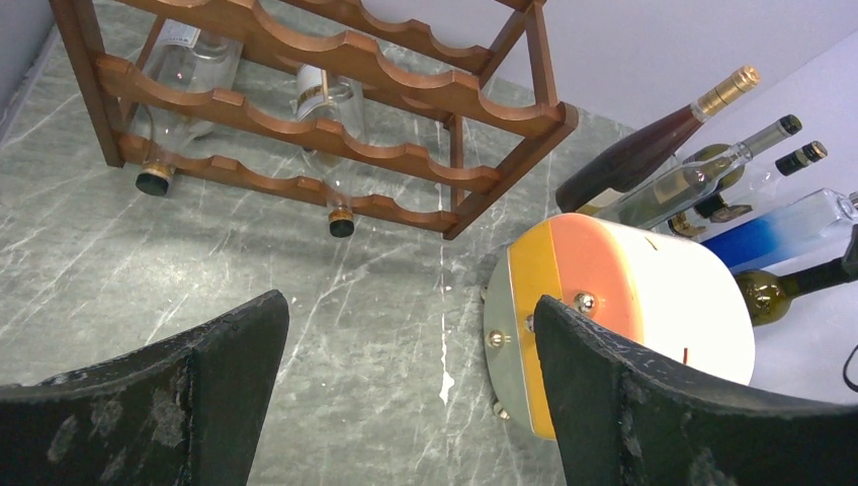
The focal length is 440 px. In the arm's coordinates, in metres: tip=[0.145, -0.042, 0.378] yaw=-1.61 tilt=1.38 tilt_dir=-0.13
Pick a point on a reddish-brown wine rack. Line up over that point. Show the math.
Reddish-brown wine rack: at (442, 96)
Where the gripper would land: (271, 411)
Error right in the picture ≈ 0.077 m
Error up in the picture ≈ 0.250 m
Picture right, in the arm's axes = (cos(yaw), sin(yaw)) = (cos(-1.61), sin(-1.61)) = (-0.039, -0.999)
Picture up, in the arm's axes = (-sin(yaw), cos(yaw)) = (0.999, -0.039)
Move = error right * picture right + error up * picture up = 0.077 * (-0.039, -0.999) + 0.250 * (0.999, -0.039) = (0.247, -0.087) m
Target = tip + move = (0.145, -0.042) + (0.247, -0.087) = (0.392, -0.129) m
Distance to move = sqrt(0.247^2 + (-0.087)^2) = 0.262 m
Lined up before moving (within 0.02 m)? 0.262 >= 0.02, so no
